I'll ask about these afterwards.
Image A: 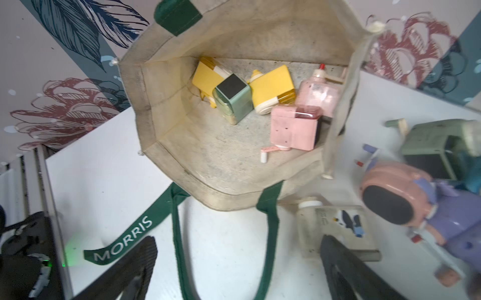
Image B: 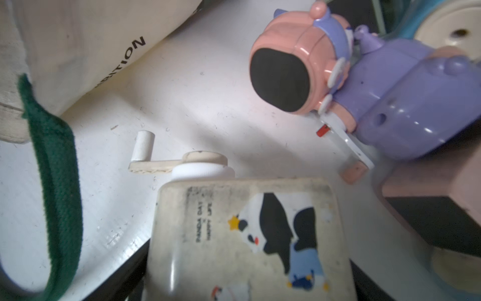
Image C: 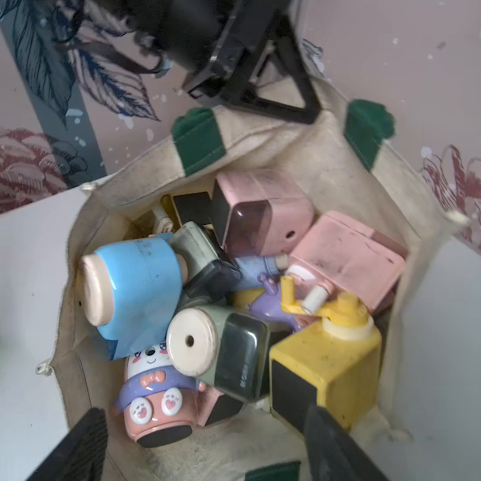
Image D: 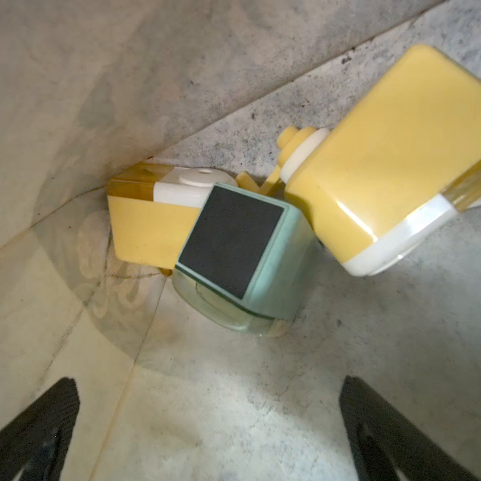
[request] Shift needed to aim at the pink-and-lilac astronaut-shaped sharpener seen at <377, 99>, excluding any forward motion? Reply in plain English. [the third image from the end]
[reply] Roughly 10 cm right and 6 cm up.
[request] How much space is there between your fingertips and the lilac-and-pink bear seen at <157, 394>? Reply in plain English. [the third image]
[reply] Approximately 16 cm.
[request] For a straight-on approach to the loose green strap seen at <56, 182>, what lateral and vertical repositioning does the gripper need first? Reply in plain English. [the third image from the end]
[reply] Shift 11 cm left and 2 cm up.
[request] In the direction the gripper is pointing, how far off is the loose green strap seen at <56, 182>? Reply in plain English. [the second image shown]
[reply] 2 cm forward.
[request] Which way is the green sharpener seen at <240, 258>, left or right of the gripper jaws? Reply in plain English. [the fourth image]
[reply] Confirmed: right.
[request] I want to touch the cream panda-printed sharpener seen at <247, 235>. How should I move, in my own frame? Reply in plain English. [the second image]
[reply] 0 cm right, 4 cm up and 2 cm back in the gripper frame.
